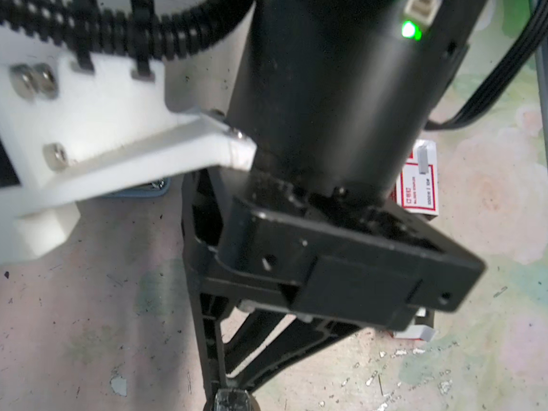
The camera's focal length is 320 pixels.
The photo places pixel (x=531, y=398) at a depth of 22.9 cm.
Between pixel (x=388, y=314) and pixel (x=502, y=132), the lens is nearest to pixel (x=388, y=314).
The distance from pixel (x=531, y=184) to pixel (x=388, y=314) is 24.8 cm.
The distance between the lens and pixel (x=129, y=165) is 8.1 cm.
Relative to the camera, pixel (x=179, y=139) sits at a depth of 8.6 cm.
Of pixel (x=531, y=184) and pixel (x=158, y=73), nearest the camera position is pixel (x=158, y=73).
